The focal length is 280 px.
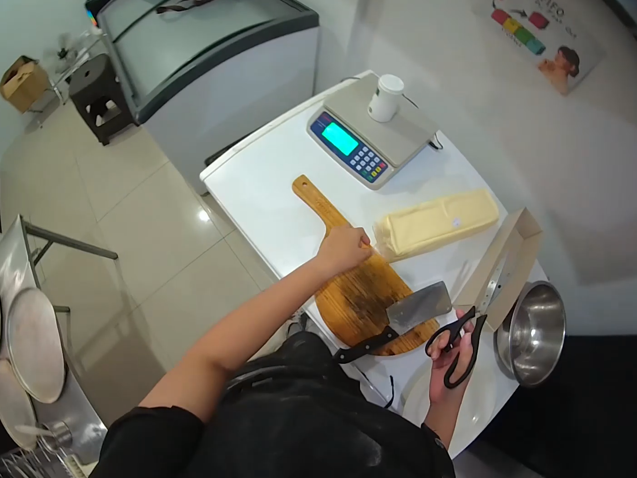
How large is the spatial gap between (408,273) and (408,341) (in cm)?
14.3

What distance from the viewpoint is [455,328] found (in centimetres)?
34.5

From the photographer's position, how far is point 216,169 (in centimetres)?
57.3

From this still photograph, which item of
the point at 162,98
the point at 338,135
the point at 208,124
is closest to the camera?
the point at 338,135

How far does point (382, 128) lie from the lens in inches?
22.27

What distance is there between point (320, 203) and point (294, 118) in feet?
0.727

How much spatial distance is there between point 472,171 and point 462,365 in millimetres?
514

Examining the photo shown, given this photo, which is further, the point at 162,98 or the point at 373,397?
the point at 162,98

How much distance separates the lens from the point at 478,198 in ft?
1.735

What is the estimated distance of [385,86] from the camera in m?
0.463

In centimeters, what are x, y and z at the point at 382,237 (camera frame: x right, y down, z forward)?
(11.7, -0.4, 50.6)

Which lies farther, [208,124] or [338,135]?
[208,124]

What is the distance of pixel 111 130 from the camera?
4.524 ft

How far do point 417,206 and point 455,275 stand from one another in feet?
0.613

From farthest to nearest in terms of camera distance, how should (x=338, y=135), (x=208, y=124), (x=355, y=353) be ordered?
1. (x=208, y=124)
2. (x=338, y=135)
3. (x=355, y=353)

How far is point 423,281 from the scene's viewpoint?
0.549 metres

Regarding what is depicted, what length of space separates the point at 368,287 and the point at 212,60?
752mm

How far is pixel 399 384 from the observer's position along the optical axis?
49.7cm

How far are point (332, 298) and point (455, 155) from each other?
0.476 meters

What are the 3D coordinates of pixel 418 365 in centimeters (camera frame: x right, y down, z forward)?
(20.5, 24.8, 49.5)

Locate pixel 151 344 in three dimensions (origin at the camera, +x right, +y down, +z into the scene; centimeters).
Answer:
(-84.6, 52.2, 116.2)

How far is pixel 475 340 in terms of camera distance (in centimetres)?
30.6
